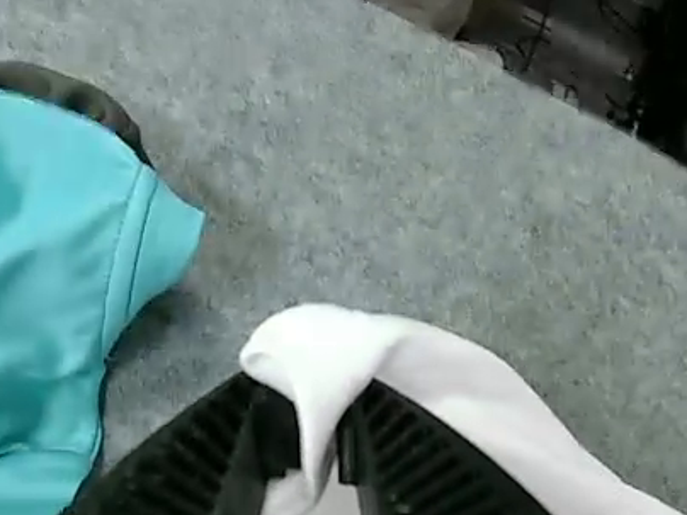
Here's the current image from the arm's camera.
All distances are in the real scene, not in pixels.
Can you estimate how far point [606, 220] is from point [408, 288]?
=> 0.105 m
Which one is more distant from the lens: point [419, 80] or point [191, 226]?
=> point [419, 80]
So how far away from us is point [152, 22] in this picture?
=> 0.352 m
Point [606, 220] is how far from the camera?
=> 0.366 m
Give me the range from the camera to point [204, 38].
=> 0.355 m
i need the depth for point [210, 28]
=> 0.357 m
